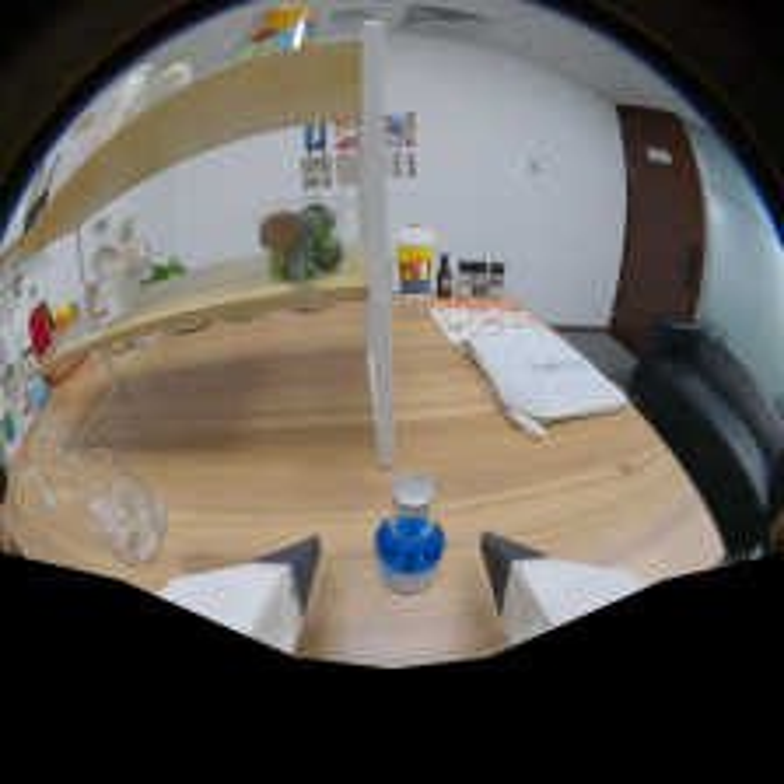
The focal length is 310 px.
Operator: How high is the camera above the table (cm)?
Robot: 20.9 cm
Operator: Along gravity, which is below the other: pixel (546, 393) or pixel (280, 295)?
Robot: pixel (546, 393)
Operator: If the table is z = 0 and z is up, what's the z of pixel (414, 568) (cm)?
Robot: 4.6 cm
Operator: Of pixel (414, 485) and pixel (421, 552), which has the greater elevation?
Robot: pixel (414, 485)
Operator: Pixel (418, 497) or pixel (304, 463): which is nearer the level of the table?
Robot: pixel (304, 463)
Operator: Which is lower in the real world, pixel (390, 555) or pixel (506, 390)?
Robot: pixel (506, 390)
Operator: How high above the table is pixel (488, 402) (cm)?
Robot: 0.0 cm
